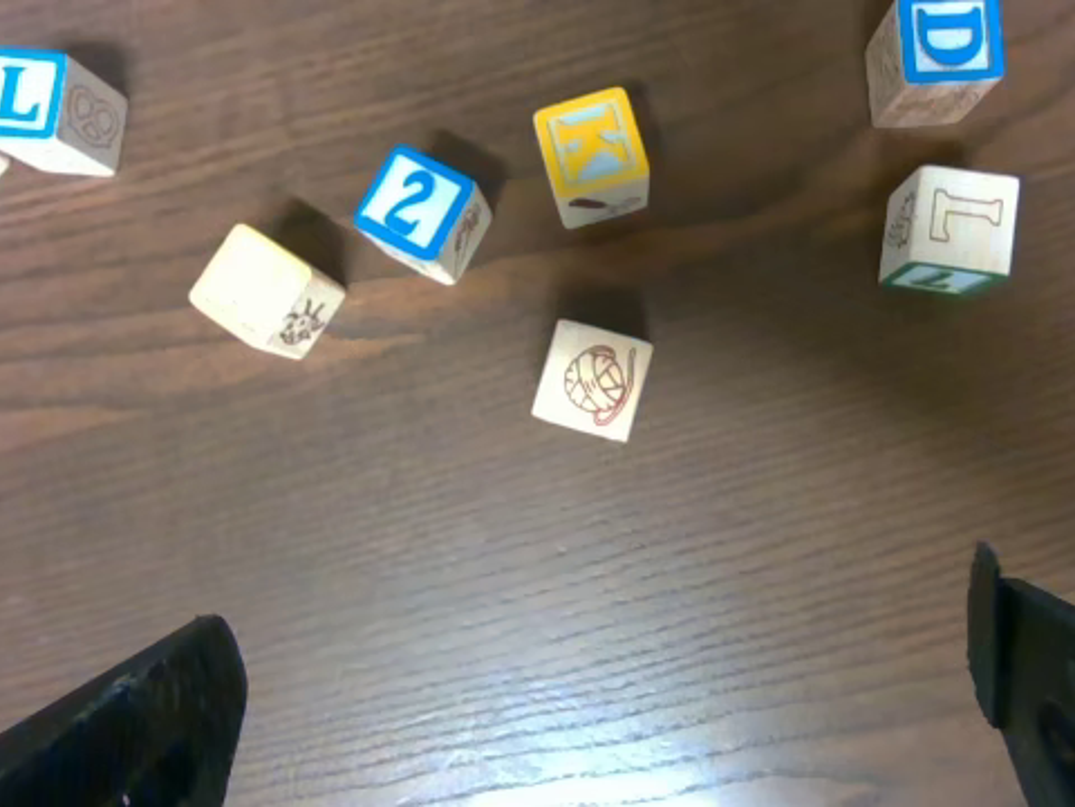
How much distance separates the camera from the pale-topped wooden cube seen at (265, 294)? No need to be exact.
It's about 22 centimeters away.

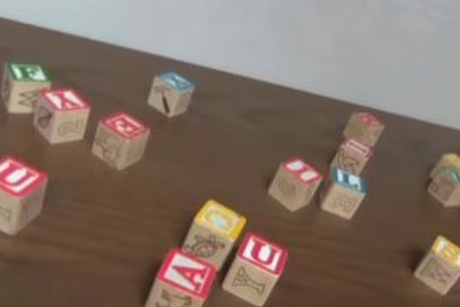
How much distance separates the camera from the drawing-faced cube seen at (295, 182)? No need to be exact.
It's about 44 centimeters away.

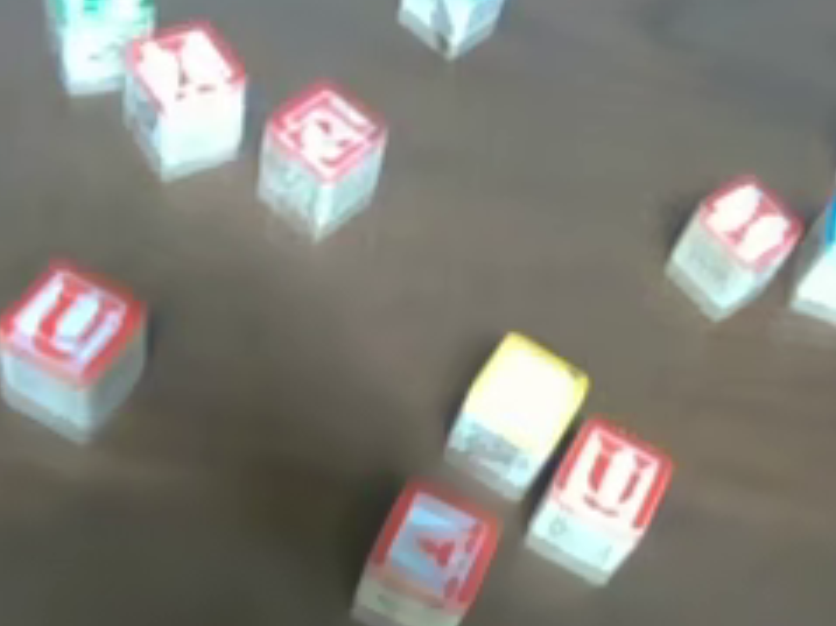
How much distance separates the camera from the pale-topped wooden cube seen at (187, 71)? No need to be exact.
It's about 37 centimeters away.

